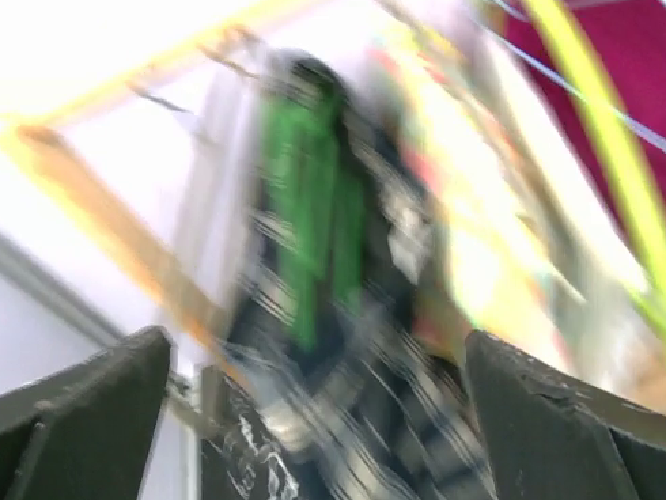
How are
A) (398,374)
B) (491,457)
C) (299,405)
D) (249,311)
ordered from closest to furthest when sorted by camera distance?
(491,457) → (299,405) → (249,311) → (398,374)

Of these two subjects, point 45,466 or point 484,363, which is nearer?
point 45,466

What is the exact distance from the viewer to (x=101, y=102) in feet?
0.99

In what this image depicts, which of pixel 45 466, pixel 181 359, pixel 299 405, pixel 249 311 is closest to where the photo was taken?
pixel 45 466

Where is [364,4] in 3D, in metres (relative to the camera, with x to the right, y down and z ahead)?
(0.030, -0.234, 0.514)

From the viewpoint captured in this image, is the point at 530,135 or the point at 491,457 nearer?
the point at 491,457

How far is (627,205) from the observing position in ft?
0.82

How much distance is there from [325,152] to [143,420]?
1.078 feet

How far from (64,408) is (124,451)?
0.03 meters

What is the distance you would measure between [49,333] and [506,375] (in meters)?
0.68

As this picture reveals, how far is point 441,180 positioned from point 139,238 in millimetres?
220

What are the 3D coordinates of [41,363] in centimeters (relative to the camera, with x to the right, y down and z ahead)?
(-35.6, 13.9, 63.2)

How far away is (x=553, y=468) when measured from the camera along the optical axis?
0.09m

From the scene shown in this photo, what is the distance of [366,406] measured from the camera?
0.35 m

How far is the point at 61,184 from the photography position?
1.052 feet

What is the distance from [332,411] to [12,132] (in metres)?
0.24

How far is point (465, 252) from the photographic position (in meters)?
0.30

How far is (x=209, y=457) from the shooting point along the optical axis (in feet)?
2.50

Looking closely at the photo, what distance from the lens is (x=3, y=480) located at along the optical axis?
6.9cm

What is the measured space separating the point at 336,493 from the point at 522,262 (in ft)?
0.52

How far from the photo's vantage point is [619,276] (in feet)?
1.00

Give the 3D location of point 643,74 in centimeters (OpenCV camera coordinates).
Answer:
(24.6, -13.9, 42.4)

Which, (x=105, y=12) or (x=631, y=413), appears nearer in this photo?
(x=631, y=413)
